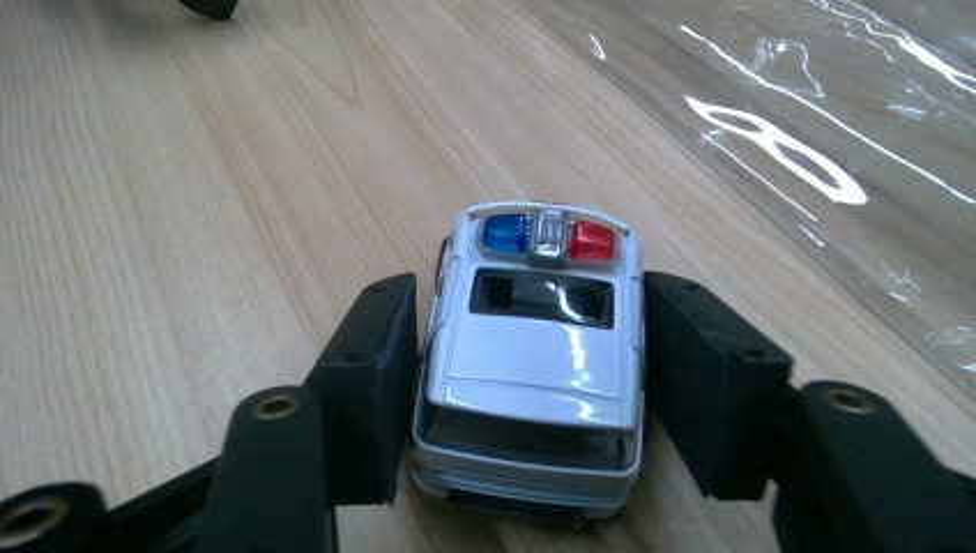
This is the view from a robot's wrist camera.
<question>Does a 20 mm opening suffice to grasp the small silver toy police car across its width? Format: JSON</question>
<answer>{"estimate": false}</answer>
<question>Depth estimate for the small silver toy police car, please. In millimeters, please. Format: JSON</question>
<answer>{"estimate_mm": 75}</answer>
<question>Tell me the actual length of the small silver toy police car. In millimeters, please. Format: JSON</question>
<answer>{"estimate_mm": 50}</answer>
